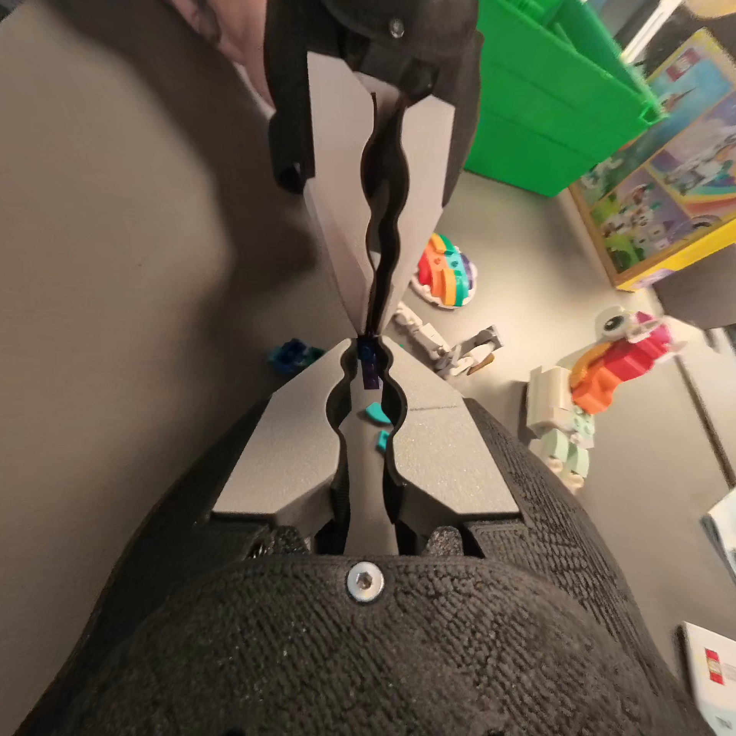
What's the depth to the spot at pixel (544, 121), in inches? 10.6 in, roughly.
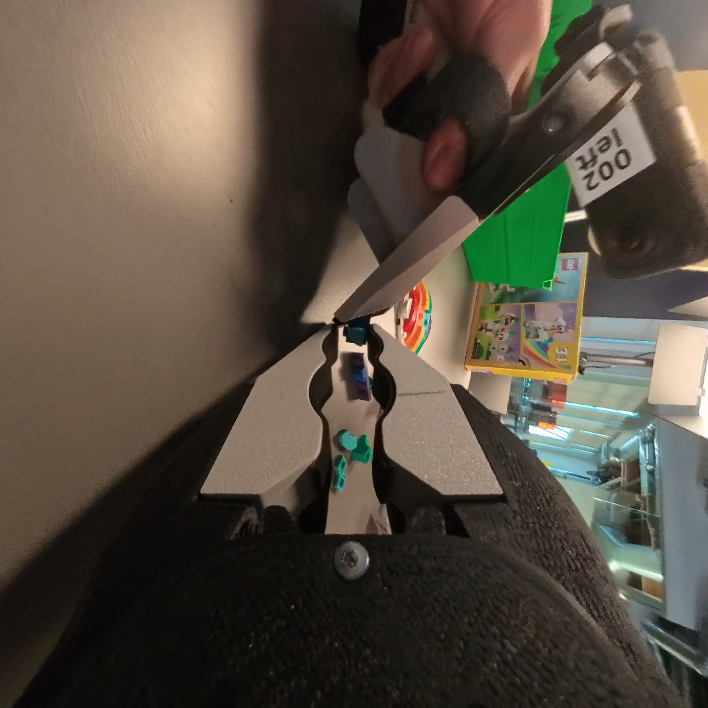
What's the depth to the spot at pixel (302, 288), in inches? 5.3 in, roughly.
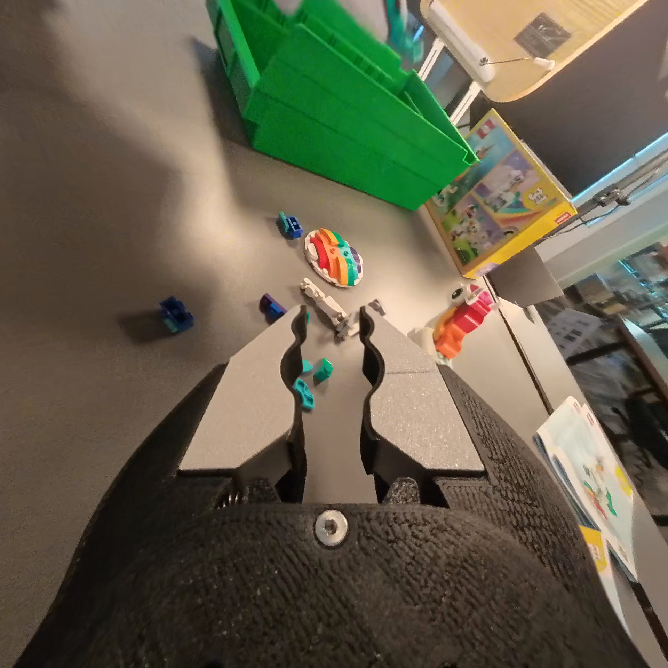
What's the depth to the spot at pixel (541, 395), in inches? 15.1 in, roughly.
